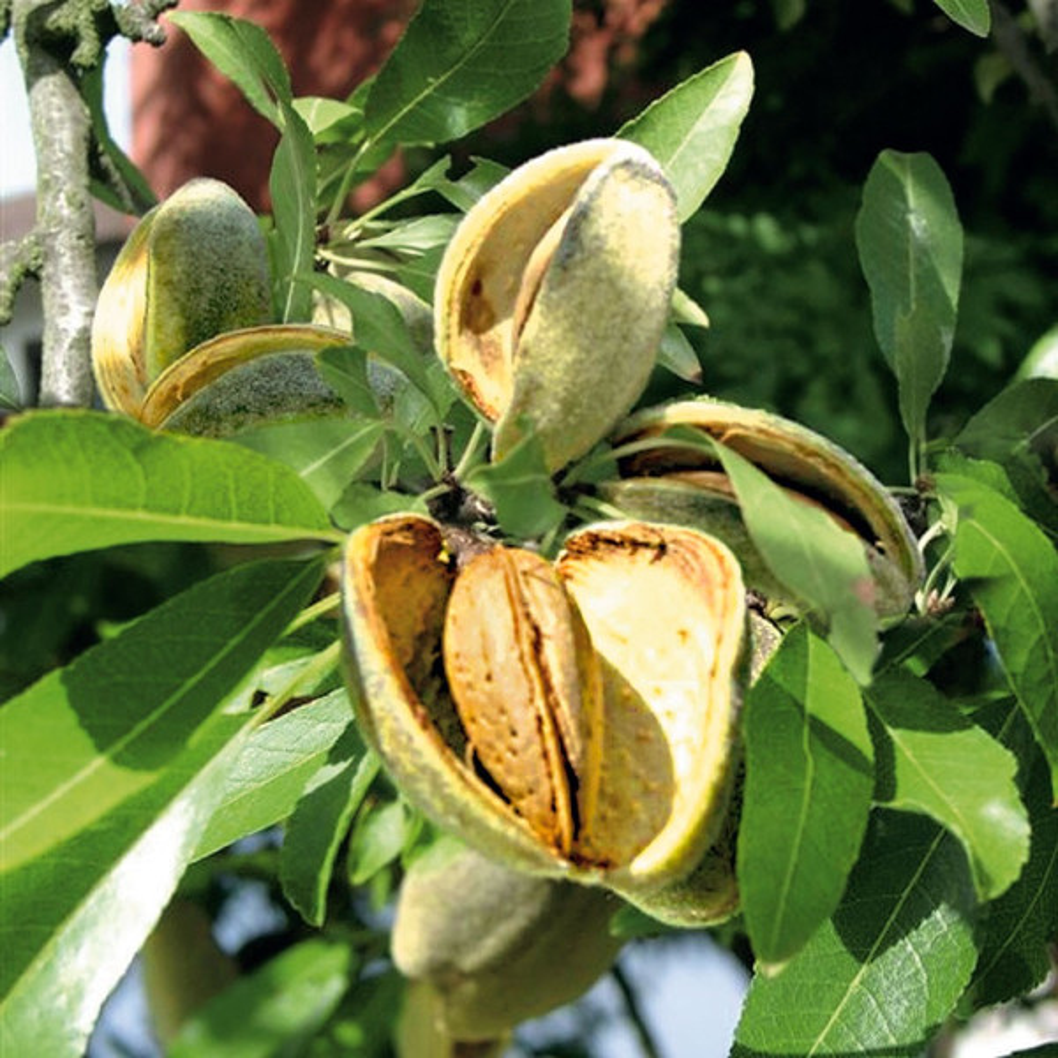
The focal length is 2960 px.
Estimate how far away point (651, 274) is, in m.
0.36
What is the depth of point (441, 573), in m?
0.35
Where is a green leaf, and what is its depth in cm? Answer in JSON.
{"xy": [799, 794], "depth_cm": 34.4}
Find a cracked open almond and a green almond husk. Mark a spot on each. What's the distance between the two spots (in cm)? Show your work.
Cracked open almond: at (556, 695), depth ≈ 33.6 cm
Green almond husk: at (559, 295), depth ≈ 35.5 cm
Offset in the image plane ≈ 4.7 cm
Depth offset = 35.5 − 33.6 = 1.9 cm
Distance = √(offset in the image plane² + depth offset²) = √(4.7² + 1.9²) = 5.1 cm
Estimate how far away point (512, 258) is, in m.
0.38
